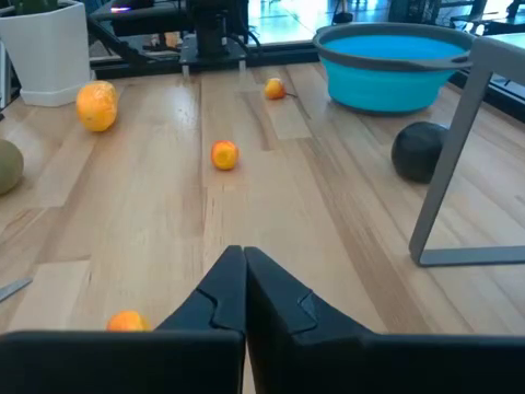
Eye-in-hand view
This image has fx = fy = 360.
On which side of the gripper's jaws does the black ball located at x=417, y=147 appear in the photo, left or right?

right

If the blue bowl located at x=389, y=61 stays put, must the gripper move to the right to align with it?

Yes.

